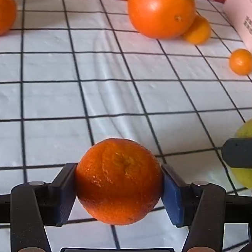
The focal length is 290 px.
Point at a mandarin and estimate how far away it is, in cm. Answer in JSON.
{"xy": [118, 179], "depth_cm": 12.1}
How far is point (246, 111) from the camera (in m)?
0.254
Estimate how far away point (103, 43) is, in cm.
27.9
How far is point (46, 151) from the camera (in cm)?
18.3
